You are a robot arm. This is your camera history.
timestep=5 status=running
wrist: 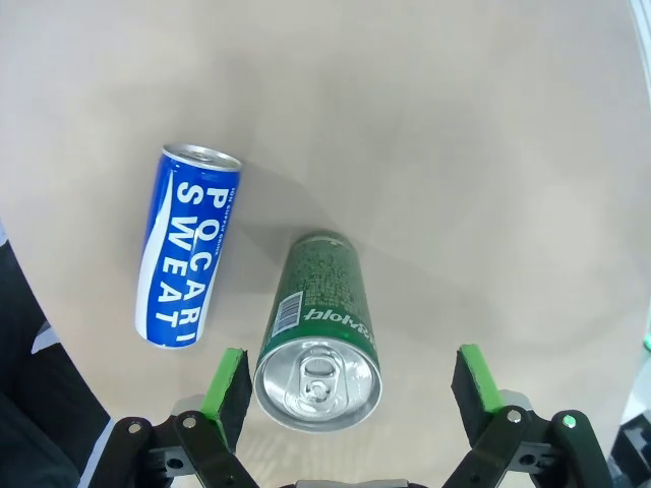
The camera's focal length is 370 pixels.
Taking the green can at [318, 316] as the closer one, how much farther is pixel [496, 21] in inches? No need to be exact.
The additional distance from the camera to pixel [496, 21], beyond the green can at [318, 316], is 2 inches.

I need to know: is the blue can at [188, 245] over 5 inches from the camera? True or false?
true

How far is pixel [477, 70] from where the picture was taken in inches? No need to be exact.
The camera depth at pixel [477, 70] is 8 inches.

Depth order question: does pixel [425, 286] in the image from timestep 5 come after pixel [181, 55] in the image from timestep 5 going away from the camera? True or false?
true

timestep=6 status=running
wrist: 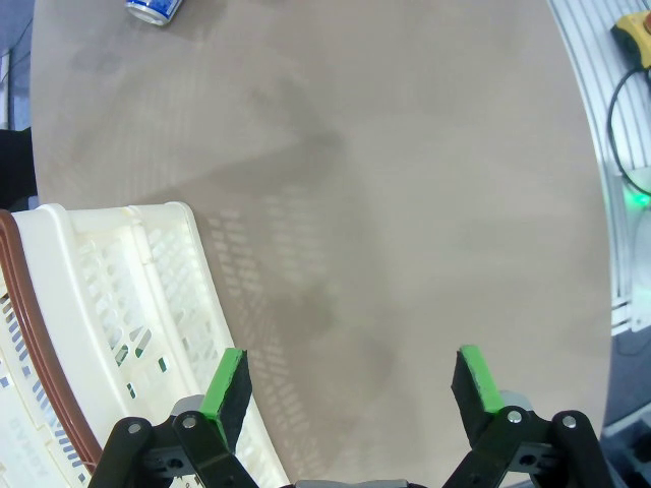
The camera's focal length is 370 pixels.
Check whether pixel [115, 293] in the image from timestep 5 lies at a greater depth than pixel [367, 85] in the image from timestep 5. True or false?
true

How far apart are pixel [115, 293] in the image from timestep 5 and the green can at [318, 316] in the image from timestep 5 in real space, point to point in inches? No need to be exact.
Pixel [115, 293] in the image from timestep 5 and the green can at [318, 316] in the image from timestep 5 sit about 8 inches from each other.

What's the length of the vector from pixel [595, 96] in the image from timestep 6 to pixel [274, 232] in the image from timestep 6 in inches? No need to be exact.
Measured point to point, pixel [595, 96] in the image from timestep 6 and pixel [274, 232] in the image from timestep 6 are 19 inches apart.

